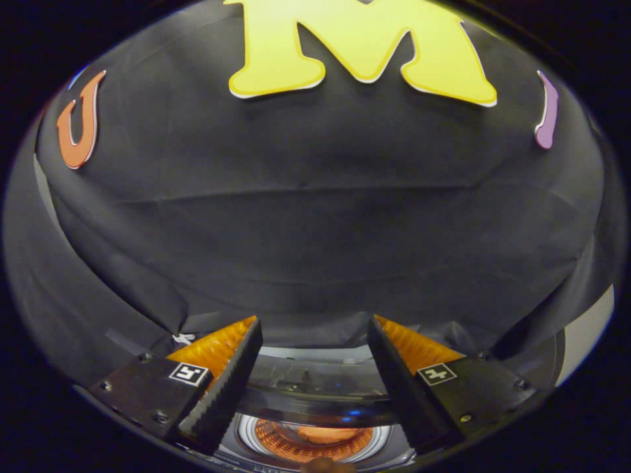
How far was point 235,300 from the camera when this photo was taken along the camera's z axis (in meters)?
0.72

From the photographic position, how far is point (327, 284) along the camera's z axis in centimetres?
58.7

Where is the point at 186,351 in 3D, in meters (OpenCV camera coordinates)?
(-0.071, 0.072, 0.082)

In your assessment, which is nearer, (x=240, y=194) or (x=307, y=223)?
(x=240, y=194)

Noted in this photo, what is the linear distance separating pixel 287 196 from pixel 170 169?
0.23 m

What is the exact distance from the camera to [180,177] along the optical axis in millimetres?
317

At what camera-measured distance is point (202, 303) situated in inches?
31.14

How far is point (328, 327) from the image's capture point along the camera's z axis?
884mm

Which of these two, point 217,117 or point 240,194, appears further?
point 240,194

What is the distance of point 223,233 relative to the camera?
0.43m

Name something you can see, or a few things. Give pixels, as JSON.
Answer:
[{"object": "washing machine", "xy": [313, 439]}]

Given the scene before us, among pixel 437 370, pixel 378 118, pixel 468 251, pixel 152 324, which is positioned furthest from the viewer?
pixel 152 324

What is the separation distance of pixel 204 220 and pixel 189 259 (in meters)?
0.21

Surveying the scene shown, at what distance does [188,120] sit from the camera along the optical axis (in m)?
0.23

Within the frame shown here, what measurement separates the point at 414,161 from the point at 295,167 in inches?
7.25

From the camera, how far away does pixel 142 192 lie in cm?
34.0

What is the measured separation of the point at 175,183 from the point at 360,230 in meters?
0.38

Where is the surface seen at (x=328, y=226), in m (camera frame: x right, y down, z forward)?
(0.026, -0.021, 0.404)
